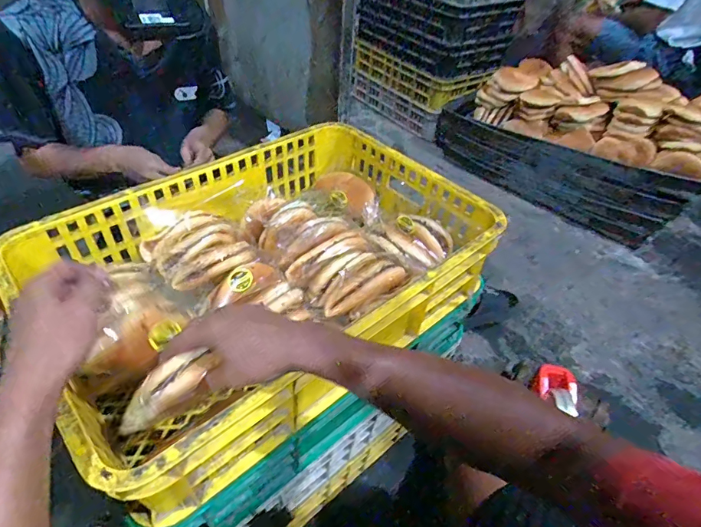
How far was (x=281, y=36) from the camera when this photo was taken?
176.6cm

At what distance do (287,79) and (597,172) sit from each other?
1.22m

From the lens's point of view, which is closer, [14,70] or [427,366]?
[427,366]

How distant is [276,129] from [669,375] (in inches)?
64.72

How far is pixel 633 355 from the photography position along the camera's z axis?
3.743ft

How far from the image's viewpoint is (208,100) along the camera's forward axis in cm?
105.1

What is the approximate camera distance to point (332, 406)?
0.56 m

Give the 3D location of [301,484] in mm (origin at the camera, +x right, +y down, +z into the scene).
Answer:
(-78, 349, 681)

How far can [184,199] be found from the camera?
0.71 metres

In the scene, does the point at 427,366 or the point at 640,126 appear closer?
the point at 427,366

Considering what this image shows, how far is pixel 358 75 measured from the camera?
2170 mm

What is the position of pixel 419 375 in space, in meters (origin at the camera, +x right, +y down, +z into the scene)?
(0.064, 0.105, 0.408)

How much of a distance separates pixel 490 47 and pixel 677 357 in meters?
1.29

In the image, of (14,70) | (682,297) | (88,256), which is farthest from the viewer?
(682,297)

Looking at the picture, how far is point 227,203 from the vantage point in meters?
0.76

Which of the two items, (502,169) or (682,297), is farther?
(502,169)

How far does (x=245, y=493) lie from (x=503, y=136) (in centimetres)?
152.0

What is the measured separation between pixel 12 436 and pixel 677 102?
1748 mm

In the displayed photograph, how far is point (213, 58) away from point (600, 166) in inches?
47.65

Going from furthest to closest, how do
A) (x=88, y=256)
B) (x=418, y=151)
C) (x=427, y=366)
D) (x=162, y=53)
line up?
(x=418, y=151)
(x=162, y=53)
(x=88, y=256)
(x=427, y=366)

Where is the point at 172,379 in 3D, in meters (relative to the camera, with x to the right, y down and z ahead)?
(-0.174, 0.113, 0.420)

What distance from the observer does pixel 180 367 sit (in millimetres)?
424

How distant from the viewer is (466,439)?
40.3cm
